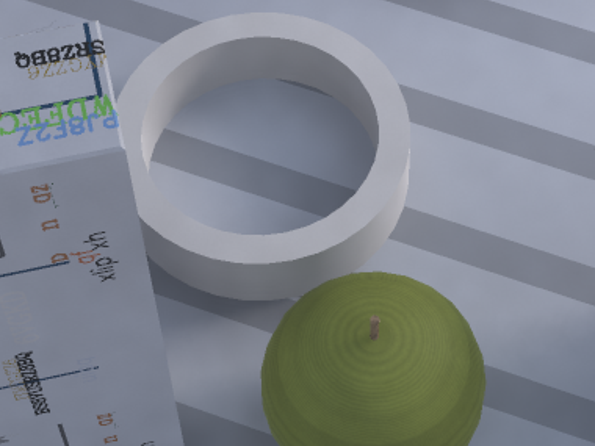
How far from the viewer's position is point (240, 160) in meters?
0.599

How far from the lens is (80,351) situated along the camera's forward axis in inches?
18.33

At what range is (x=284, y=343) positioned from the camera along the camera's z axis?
0.508 m

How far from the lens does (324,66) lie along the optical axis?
59.9cm

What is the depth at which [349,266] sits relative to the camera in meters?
0.572

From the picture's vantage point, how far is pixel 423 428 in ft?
1.624

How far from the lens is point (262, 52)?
1.977ft

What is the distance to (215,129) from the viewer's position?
606 mm

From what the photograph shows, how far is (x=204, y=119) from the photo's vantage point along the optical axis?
1.994 feet
